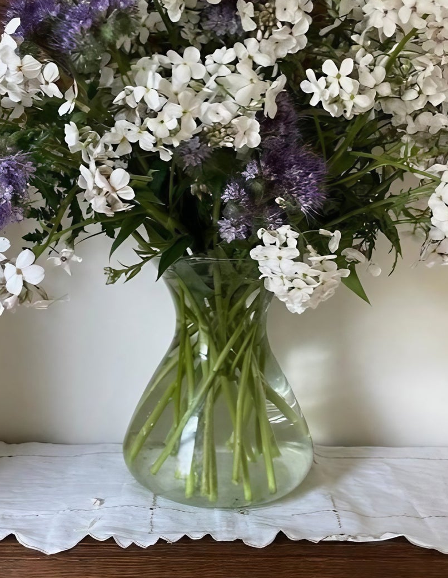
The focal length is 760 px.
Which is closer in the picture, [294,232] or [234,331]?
[294,232]

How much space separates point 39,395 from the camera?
106 centimetres

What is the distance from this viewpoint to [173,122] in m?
0.58

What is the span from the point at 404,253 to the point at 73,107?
0.57 meters

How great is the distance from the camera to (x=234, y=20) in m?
0.63

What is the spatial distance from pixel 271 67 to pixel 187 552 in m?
0.48

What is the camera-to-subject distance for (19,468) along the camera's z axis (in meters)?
0.97

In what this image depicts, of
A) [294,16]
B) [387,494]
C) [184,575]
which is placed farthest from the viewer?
[387,494]

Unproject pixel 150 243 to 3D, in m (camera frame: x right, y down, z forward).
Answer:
(-0.07, -0.05, 0.76)

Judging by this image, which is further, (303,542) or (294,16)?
(303,542)

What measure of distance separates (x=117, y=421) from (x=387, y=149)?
1.84 ft

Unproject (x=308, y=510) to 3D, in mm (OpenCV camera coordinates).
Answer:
(92, 239, 860)

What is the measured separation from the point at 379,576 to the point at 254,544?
0.12 meters

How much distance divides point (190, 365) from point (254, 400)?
79 mm

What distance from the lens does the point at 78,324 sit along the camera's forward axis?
1.03 metres

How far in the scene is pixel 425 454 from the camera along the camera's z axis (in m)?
1.04

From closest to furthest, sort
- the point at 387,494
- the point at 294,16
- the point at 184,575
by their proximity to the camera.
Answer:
the point at 294,16 < the point at 184,575 < the point at 387,494

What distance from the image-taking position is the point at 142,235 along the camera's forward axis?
105cm

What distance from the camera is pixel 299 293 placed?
0.63 meters

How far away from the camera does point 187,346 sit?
833 millimetres

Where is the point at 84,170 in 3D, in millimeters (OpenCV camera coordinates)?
(-109, -92, 584)

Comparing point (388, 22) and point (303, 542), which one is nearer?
point (388, 22)

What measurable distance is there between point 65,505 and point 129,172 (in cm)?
39
